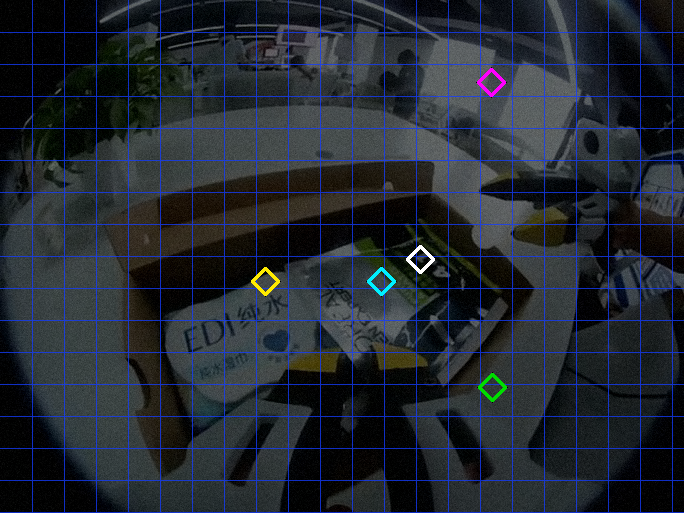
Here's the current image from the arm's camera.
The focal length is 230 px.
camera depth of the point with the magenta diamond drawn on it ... 120.6 inches
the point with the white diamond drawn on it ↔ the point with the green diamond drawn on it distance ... 6.6 inches
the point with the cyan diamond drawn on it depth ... 6.5 inches
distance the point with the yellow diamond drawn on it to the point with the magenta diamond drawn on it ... 213.2 inches
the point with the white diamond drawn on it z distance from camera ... 7.6 inches
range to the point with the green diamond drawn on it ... 6.8 inches
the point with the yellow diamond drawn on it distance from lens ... 5.8 inches
